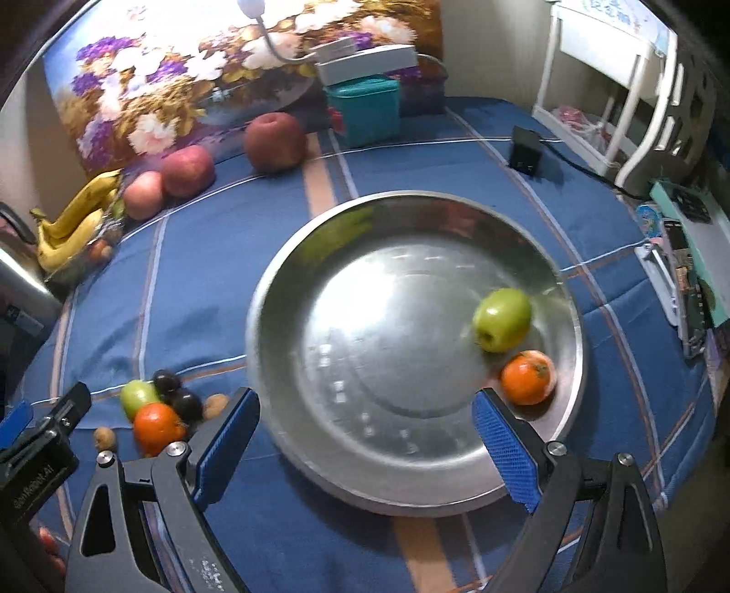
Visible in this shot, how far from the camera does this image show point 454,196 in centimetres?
21.3

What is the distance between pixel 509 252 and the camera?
204 mm

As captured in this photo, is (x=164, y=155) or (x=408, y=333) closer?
(x=408, y=333)

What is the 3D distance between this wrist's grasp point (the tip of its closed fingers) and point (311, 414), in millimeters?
64

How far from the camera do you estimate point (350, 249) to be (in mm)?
227

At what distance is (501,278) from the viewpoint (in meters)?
0.211

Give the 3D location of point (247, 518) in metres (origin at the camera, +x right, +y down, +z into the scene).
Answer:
(-0.083, 0.145, 0.145)

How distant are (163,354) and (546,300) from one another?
32.8 cm

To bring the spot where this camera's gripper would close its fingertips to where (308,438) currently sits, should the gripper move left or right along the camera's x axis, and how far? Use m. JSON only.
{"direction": "left", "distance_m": 0.034}

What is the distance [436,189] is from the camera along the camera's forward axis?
0.263 m

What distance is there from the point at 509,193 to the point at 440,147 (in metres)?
0.110

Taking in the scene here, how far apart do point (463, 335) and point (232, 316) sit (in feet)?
0.606

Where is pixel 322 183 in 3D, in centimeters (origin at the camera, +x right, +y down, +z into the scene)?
(-4.4, -14.0, 27.7)

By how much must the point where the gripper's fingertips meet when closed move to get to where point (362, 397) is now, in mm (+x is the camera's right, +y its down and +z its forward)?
(-2, 20, 54)

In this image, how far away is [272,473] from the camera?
0.161 m

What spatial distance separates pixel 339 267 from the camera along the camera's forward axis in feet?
0.738

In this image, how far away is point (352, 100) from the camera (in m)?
0.248

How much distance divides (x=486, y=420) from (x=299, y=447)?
10.2 cm

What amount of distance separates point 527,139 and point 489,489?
0.361 metres

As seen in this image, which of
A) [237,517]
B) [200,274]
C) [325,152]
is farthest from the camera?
[325,152]

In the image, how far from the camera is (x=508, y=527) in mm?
129

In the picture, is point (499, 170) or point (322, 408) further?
point (499, 170)

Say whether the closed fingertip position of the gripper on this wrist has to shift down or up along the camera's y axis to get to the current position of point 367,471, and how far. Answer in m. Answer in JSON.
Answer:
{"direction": "down", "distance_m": 0.059}

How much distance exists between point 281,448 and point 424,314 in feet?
0.445

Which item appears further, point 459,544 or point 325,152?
point 325,152

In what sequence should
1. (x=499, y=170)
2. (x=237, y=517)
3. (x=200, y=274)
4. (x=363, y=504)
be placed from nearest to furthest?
(x=363, y=504)
(x=237, y=517)
(x=200, y=274)
(x=499, y=170)

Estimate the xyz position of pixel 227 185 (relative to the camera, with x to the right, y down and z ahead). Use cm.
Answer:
(-17.3, -16.3, 29.8)
